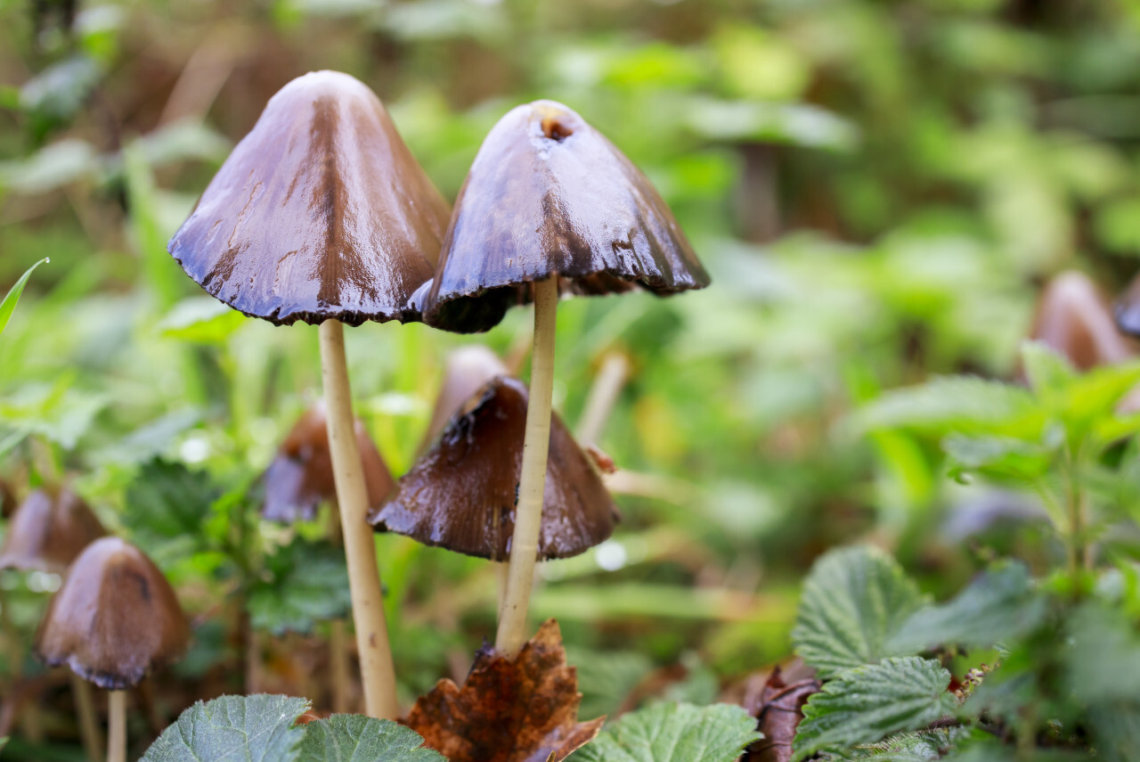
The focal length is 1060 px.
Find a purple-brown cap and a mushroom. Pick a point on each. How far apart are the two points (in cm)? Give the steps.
Purple-brown cap: at (552, 224), depth ~ 13.3 cm
Mushroom: at (325, 273), depth ~ 13.8 cm
Offset across the image ~ 3.0 cm
Depth offset = 13.8 - 13.3 = 0.5 cm
Total distance = sqrt(offset across the image**2 + depth offset**2) = sqrt(3.0**2 + 0.5**2) = 3.0 cm
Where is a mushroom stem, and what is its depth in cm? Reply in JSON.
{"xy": [358, 528], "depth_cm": 16.1}
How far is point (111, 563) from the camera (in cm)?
16.4
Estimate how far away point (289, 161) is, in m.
0.15
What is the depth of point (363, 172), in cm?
14.7
